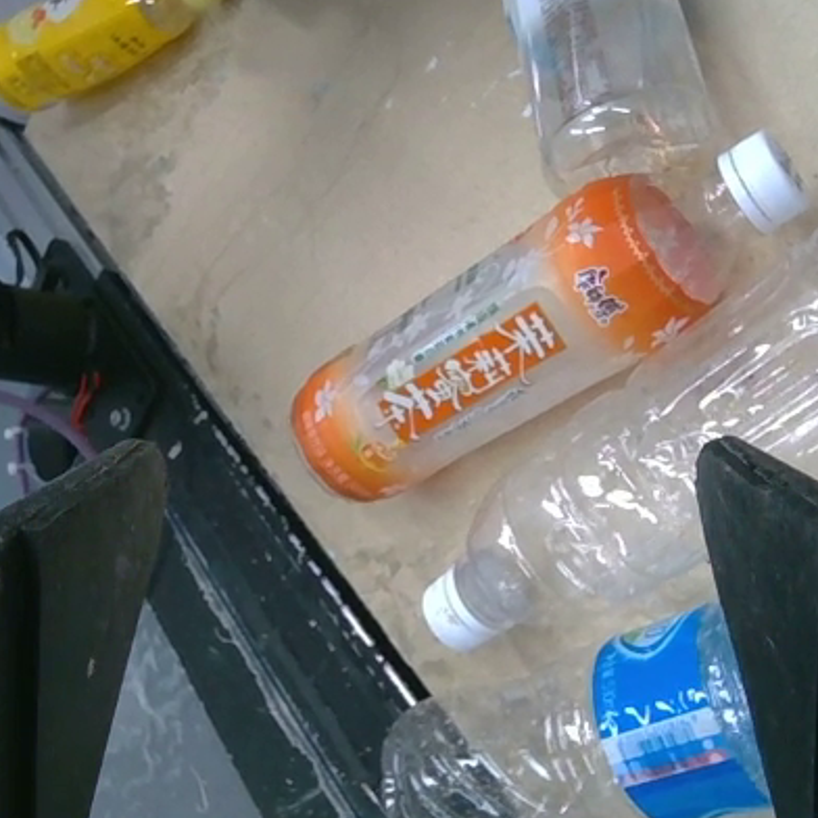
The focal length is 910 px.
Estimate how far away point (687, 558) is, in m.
0.288
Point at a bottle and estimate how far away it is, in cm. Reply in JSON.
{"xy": [614, 270], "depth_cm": 29.4}
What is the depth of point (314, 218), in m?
0.493
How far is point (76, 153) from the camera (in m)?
0.691
